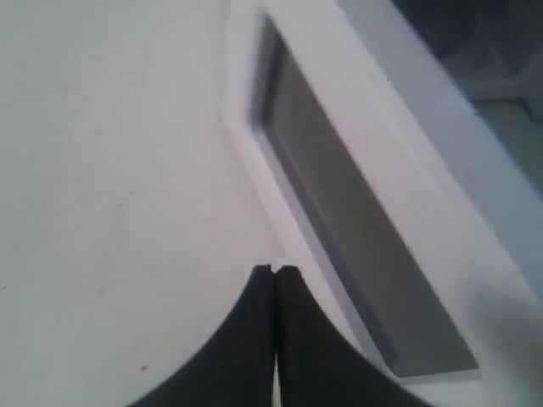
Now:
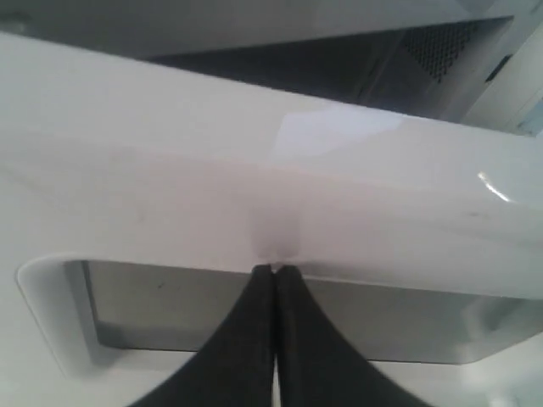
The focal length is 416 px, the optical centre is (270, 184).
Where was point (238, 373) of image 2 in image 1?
on the gripper
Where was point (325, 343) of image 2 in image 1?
on the gripper
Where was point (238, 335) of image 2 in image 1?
on the gripper
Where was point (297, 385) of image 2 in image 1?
on the gripper
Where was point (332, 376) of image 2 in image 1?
on the gripper
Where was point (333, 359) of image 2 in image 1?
on the gripper
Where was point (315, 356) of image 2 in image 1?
on the gripper
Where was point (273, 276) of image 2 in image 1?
on the gripper
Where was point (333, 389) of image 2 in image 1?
on the gripper
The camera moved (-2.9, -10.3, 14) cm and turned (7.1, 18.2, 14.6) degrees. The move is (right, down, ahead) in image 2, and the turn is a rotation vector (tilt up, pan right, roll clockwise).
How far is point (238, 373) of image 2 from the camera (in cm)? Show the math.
Match in image 1: it moves with the camera, so can't triangulate
Depth by eye ~ 6.8 cm
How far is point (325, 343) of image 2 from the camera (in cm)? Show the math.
Match in image 1: it moves with the camera, so can't triangulate
Depth by eye ~ 7.8 cm
